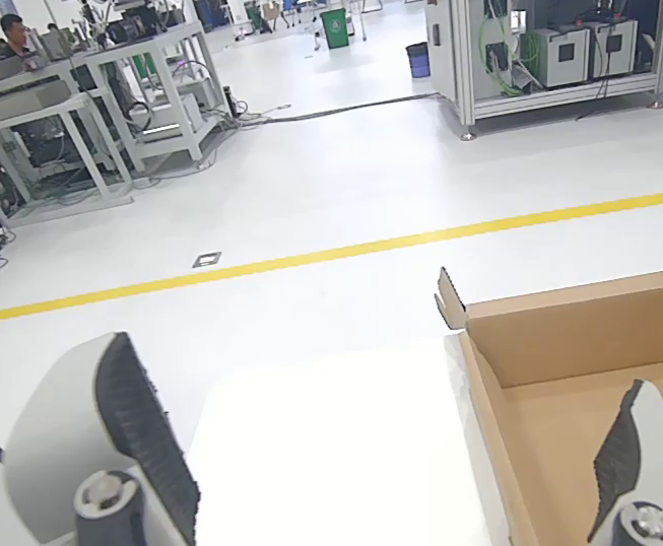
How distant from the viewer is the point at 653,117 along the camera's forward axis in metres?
2.700

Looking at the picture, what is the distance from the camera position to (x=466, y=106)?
116.72 inches

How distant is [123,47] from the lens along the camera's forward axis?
10.980 ft

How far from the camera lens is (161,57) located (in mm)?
3389

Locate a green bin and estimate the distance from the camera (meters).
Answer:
[335, 27], 6.889 meters

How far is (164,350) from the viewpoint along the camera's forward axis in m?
1.836

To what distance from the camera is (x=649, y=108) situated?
2.834 m

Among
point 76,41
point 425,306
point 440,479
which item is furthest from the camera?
point 76,41

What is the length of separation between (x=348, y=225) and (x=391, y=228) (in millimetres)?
228

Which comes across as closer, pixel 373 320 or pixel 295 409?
pixel 295 409

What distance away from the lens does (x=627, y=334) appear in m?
0.373

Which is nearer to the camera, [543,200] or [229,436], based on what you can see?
[229,436]

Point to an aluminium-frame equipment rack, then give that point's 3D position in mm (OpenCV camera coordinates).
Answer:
(556, 18), at (1361, -1538, 3060)

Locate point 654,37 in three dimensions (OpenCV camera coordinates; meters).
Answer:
(1.883, -1.394, 2.865)

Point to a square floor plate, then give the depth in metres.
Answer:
[208,258], 2.400 metres

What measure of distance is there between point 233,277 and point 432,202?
99.9 cm

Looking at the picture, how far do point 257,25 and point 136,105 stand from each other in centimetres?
447.9

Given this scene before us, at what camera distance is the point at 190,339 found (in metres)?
1.859

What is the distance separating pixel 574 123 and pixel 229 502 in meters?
3.090

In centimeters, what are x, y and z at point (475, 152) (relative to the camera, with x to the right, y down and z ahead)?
(80.9, -67.1, 280.4)
